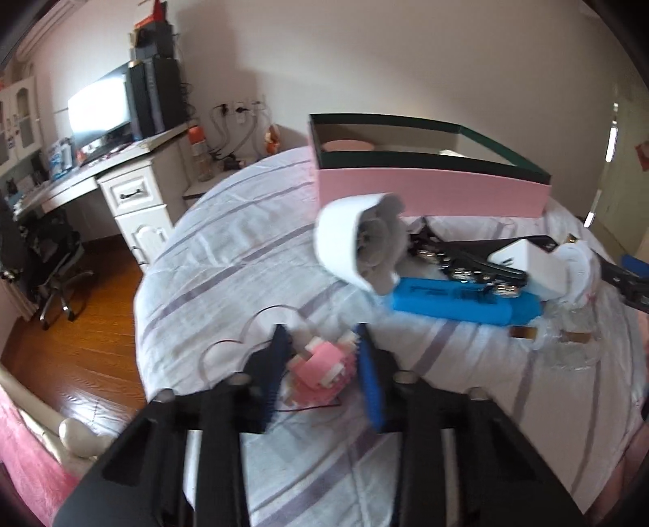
**Question:** Which of these two is further from the camera: pixel (451, 139), pixel (340, 264)? Tell me briefly.
**Answer:** It's pixel (451, 139).

**Question:** What's the depth of the striped bed seen at (243, 251) in this frame (inches)? Tell me briefly.
**Answer:** 6.8 in from the camera.

**Question:** Say the depth of the small pink-and-white block toy seen at (321, 367). (in inches) Tell me briefly.
**Answer:** The small pink-and-white block toy seen at (321, 367) sits about 3.8 in away.

**Question:** Give me the range from the camera to pixel (517, 283). (in inches) Tell me briefly.
**Answer:** Its depth is about 4.0 in.

**Question:** From where this photo was taken, how far away is pixel (352, 438) (inches)? Tell me briefly.
**Answer:** 3.3 in or so.

**Question:** Please compare pixel (121, 171) and pixel (250, 314) and say which is nearer to the camera. Tell me briefly.
**Answer:** Closer: pixel (250, 314)

**Question:** depth from camera for pixel (377, 91)
(in inches) Tell me briefly.
**Answer:** It's roughly 41.1 in from the lens.

